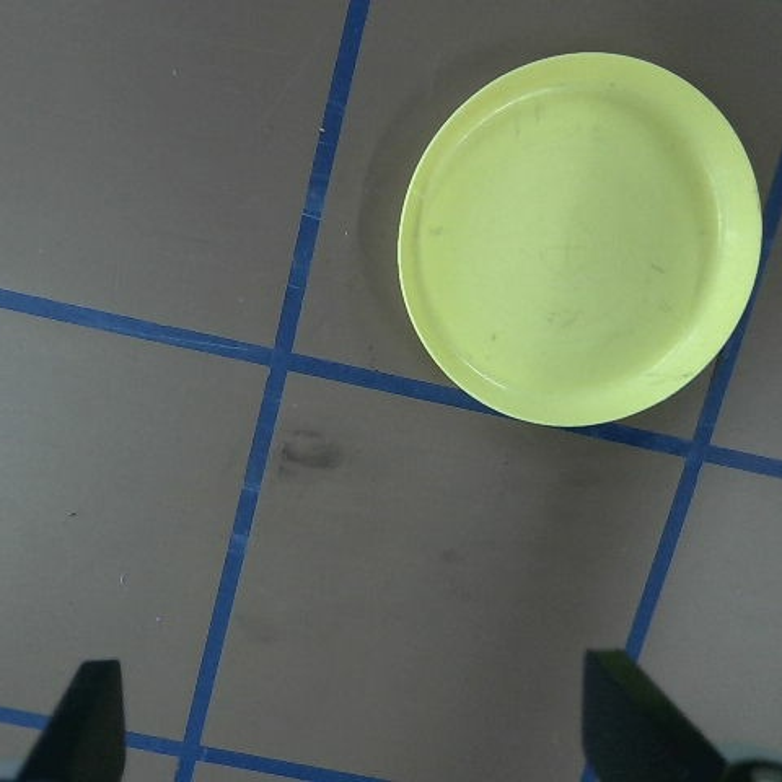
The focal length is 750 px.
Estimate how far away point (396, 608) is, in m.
0.433
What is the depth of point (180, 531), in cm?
42.2
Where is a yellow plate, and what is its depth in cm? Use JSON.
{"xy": [582, 227], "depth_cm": 39.3}
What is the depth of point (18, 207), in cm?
38.9
